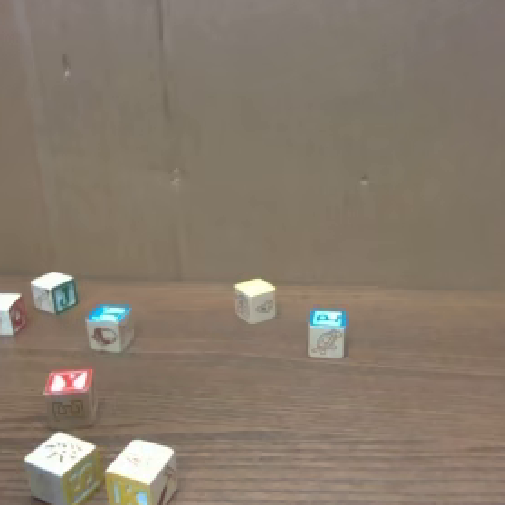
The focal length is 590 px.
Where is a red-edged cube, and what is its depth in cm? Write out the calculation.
Pixel: (71, 399)
Edge pixels: (68, 369), (72, 425)
Size in pixels = sqrt((72 - 68)^2 + (425 - 369)^2) = 56 px
Real size: about 3.9 cm
Distance from the camera = focal length * real size / size in pixels = 590 * 3.9 / 56 = 41.1 cm
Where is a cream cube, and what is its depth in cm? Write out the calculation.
Pixel: (64, 462)
Edge pixels: (37, 496), (90, 444)
Size in pixels = sqrt((90 - 37)^2 + (496 - 444)^2) = 74 px
Real size: about 4.3 cm
Distance from the camera = focal length * real size / size in pixels = 590 * 4.3 / 74 = 34.3 cm
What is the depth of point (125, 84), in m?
0.569
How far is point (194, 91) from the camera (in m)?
0.564
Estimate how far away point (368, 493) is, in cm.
35.1
